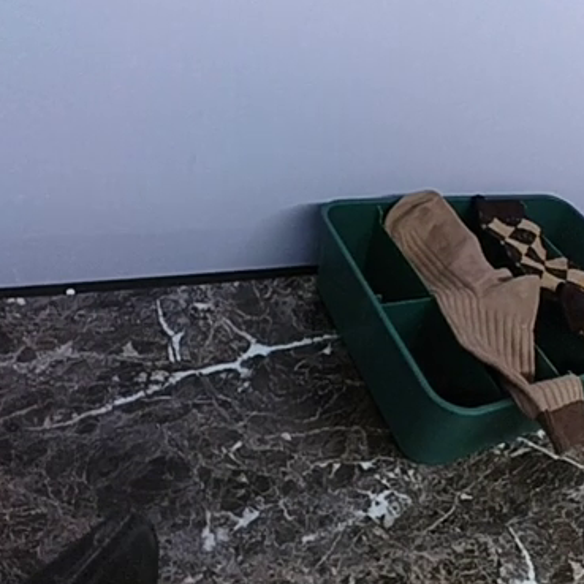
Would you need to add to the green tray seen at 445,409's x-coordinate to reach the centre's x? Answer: no
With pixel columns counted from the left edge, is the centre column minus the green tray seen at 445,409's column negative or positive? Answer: negative
